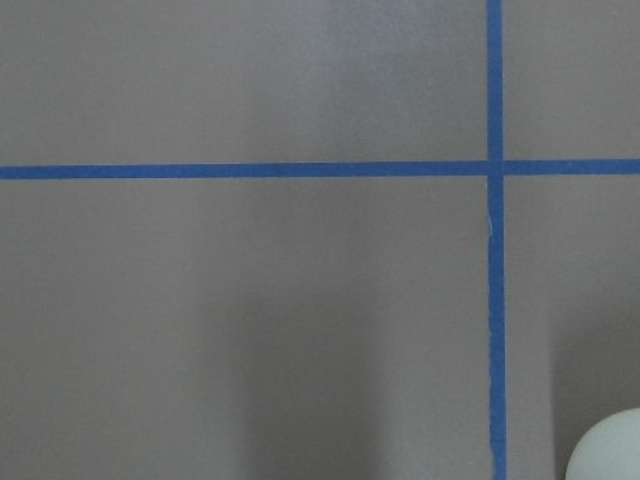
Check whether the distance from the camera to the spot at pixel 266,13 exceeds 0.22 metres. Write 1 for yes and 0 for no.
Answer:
1
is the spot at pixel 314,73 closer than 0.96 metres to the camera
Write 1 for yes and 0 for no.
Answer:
1
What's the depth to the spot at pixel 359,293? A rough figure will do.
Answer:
0.40 metres
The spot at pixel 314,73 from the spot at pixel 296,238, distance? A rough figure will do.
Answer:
0.12 metres
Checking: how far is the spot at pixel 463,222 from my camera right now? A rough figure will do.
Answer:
0.40 metres
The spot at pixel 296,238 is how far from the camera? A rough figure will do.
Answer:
0.41 metres
